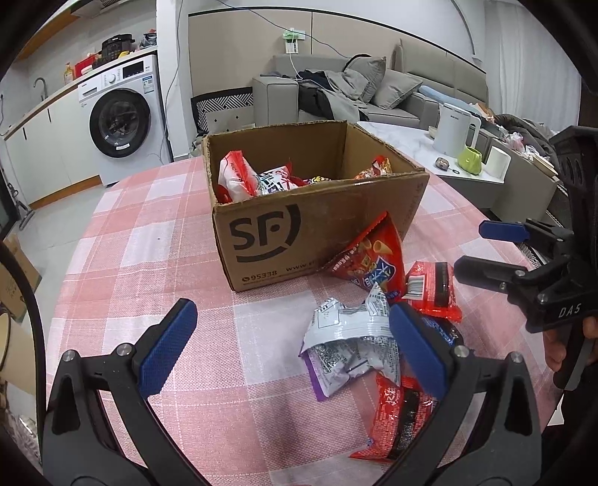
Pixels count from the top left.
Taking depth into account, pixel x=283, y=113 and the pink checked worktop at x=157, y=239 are 156.2 cm apart.
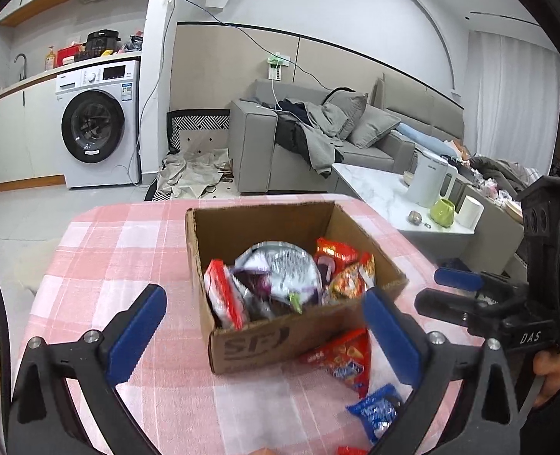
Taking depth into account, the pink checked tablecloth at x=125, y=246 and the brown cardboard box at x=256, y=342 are 35.1 cm apart.
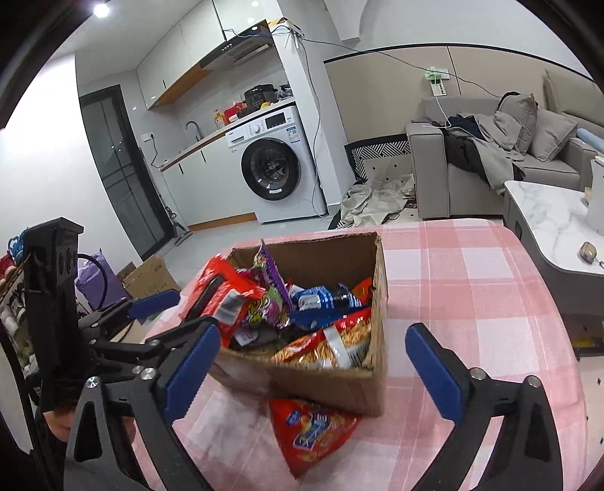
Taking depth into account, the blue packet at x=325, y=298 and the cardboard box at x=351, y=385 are 8.6 cm apart.
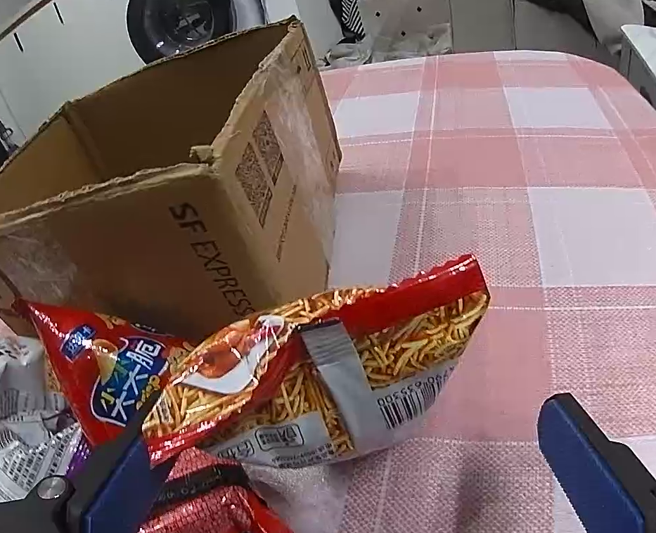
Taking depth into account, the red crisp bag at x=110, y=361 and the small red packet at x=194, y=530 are 6.9 cm apart.
